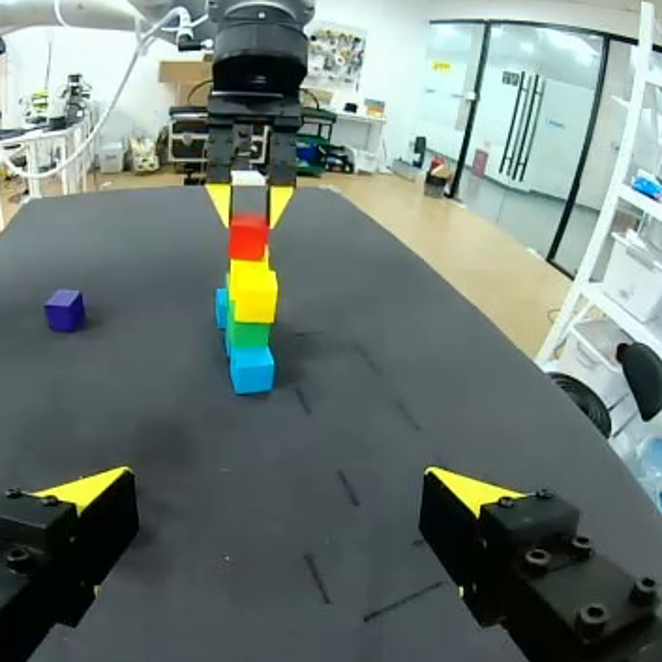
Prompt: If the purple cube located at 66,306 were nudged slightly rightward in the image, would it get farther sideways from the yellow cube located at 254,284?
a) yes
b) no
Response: b)

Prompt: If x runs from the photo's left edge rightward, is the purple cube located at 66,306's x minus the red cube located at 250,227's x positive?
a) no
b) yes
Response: a)

